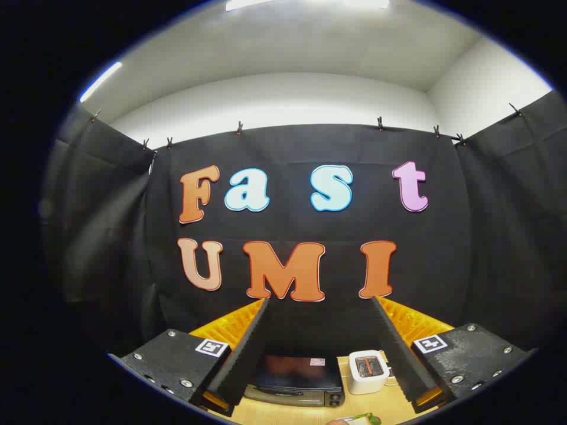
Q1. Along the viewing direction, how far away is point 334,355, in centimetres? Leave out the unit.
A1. 62.7

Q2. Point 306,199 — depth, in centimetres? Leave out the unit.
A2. 80.1

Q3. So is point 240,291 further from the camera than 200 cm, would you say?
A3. nope

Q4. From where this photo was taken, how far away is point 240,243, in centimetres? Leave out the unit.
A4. 81.7

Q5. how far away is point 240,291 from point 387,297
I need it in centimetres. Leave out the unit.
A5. 64.0

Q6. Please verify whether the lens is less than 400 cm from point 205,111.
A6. yep

